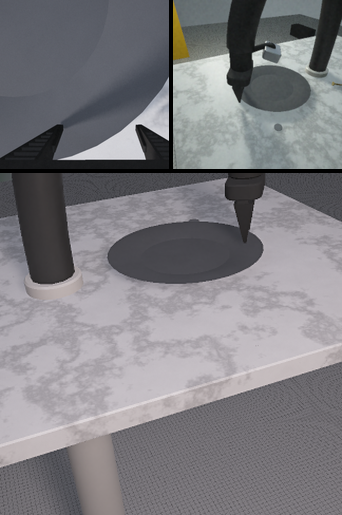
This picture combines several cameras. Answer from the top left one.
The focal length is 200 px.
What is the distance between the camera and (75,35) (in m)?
0.146

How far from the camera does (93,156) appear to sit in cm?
18.1

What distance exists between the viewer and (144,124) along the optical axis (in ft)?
0.548

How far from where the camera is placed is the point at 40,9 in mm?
143

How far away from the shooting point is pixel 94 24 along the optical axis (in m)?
0.143

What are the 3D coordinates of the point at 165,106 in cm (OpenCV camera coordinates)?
(6.8, 1.8, 16.0)

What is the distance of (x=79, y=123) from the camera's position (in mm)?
158

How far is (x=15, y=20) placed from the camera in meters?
0.147

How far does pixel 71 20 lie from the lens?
0.470 ft

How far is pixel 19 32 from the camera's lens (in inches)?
5.87
